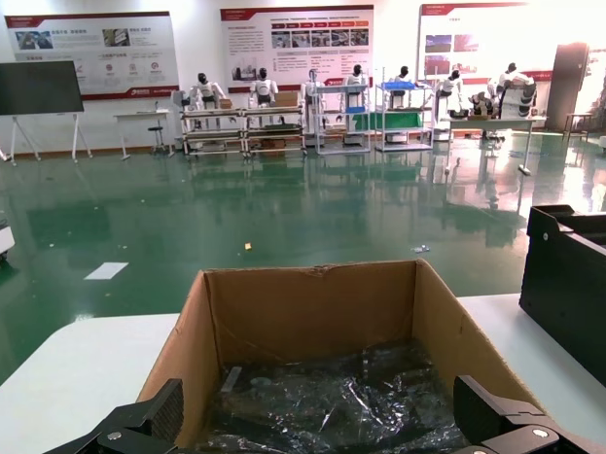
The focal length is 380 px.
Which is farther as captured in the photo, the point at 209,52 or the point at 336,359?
the point at 209,52

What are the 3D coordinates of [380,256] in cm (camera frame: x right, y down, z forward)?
(54.5, 20.5, 267.8)

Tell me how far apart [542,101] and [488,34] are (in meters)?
1.574

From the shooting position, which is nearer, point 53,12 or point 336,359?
point 336,359

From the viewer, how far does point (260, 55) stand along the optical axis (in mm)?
6320

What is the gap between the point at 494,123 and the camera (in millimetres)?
4418

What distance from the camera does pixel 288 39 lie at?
6.263 m

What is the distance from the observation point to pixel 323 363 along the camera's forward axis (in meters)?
0.436

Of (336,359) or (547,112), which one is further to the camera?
(547,112)

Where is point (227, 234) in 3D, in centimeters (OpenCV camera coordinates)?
(-62.3, 6.4, 314.4)

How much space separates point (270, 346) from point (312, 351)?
0.160ft

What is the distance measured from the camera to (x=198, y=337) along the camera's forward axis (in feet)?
1.227

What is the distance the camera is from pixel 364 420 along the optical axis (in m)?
0.348

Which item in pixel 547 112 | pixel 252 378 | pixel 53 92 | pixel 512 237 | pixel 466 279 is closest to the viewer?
pixel 252 378

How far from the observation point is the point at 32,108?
5.347 m

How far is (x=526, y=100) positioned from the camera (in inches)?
168.18

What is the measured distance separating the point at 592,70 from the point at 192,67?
6476 mm

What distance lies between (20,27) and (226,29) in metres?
3.073

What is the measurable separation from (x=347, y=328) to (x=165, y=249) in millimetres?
2720

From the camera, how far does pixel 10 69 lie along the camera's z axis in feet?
16.927

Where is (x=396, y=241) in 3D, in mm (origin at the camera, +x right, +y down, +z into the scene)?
(709, 111, 2900)

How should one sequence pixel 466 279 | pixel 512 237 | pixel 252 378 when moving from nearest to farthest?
1. pixel 252 378
2. pixel 466 279
3. pixel 512 237

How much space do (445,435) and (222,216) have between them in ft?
11.094
